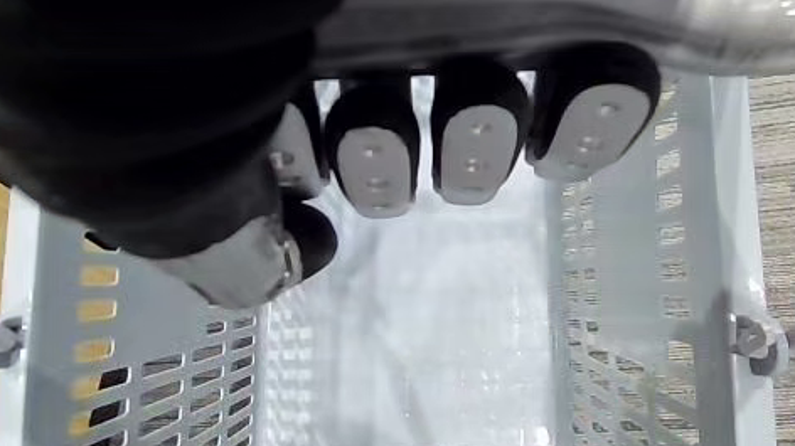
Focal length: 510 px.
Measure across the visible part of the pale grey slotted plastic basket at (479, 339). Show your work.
Actual size ≈ 23.6 cm
Endpoints: (27, 339), (731, 339)
Apparent size = 731 - 27 = 704 px
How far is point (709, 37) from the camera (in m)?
0.07
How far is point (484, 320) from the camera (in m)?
0.35
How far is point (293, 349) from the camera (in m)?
0.37
